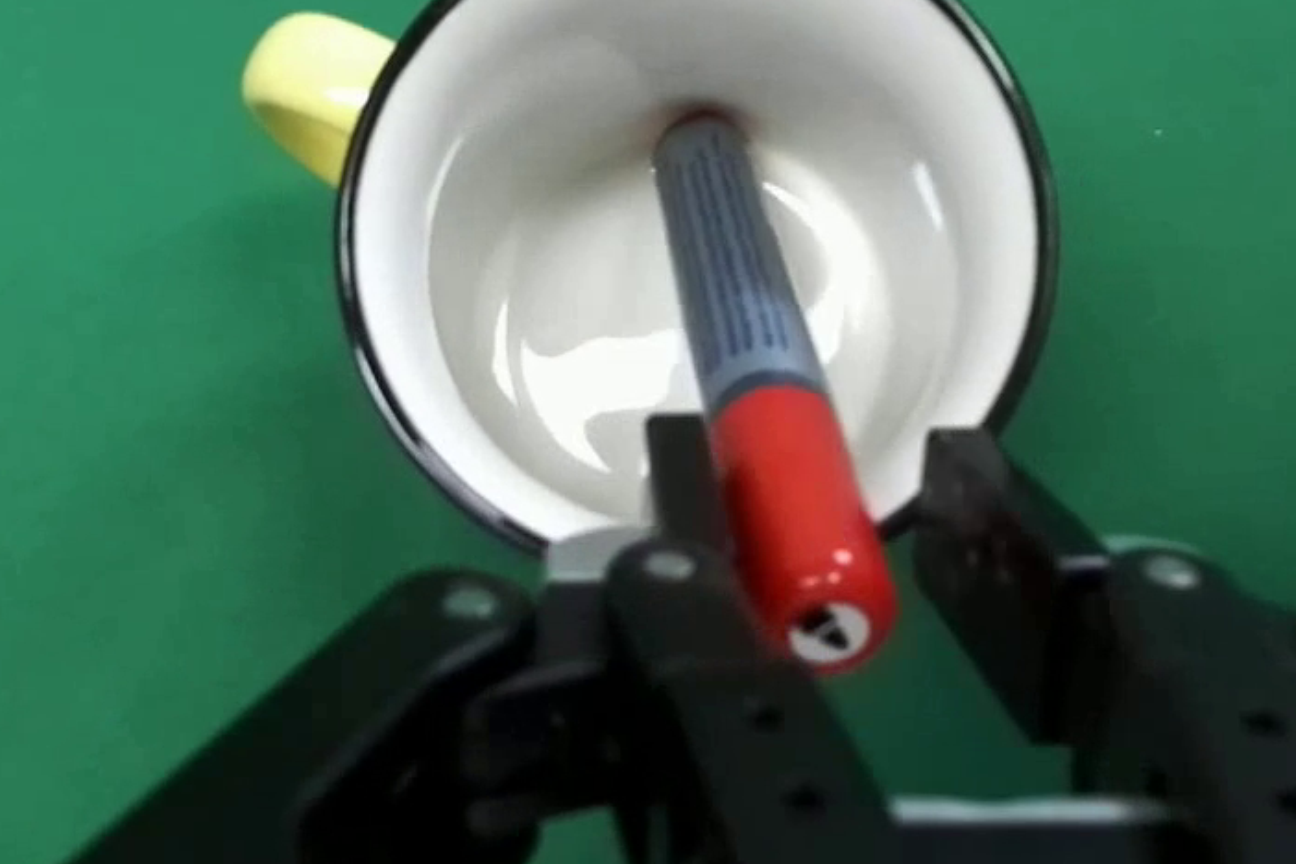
1. How wide is the pen from the gripper's point of view, in centimeters? Just the number.
1.6
2. depth from camera for the pen
(Unit: centimeters) Just the number.
17.1
